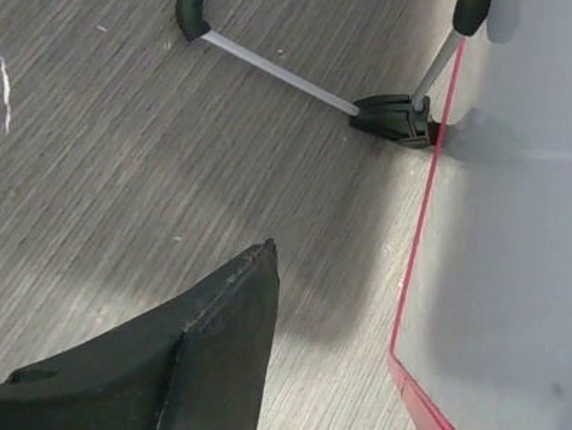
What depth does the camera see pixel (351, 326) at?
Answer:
31 centimetres
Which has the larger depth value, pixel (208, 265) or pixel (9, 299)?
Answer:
pixel (208, 265)
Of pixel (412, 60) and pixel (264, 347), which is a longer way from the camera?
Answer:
pixel (412, 60)
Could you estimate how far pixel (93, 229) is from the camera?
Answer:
25 centimetres
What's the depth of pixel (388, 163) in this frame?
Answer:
32 centimetres
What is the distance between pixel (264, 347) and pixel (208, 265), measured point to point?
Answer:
14 centimetres
